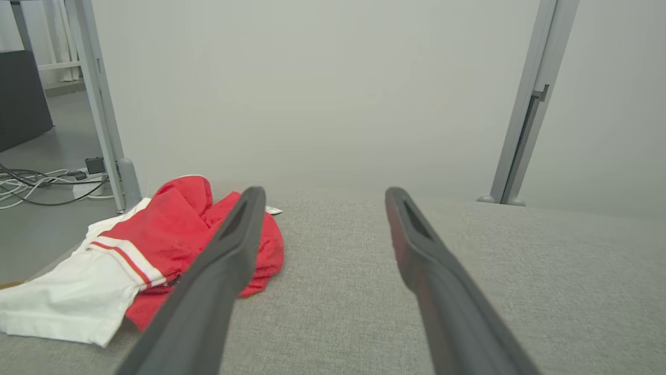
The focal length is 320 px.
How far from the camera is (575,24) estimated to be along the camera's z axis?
55.7 centimetres

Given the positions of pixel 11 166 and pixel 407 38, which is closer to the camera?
pixel 407 38

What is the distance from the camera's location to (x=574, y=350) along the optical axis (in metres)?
0.230

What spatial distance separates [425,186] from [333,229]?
444 millimetres

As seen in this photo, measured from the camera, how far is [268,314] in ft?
0.849

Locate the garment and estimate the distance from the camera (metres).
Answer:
[143,254], 0.262 metres

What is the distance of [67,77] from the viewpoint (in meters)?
3.042

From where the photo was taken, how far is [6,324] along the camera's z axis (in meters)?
0.243

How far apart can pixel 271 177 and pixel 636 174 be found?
83.1cm

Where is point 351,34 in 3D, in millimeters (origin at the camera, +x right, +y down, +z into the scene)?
(38, -315, 633)

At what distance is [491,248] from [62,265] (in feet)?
1.423

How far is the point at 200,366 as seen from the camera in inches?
2.34

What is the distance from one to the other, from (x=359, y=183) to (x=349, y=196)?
0.315m

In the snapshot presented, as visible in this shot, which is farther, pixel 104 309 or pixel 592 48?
pixel 592 48

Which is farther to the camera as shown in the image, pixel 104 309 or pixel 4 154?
pixel 4 154

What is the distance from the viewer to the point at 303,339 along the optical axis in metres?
0.239

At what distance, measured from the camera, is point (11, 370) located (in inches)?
8.45

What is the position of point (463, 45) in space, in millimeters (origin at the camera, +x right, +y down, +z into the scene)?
(259, -281, 605)
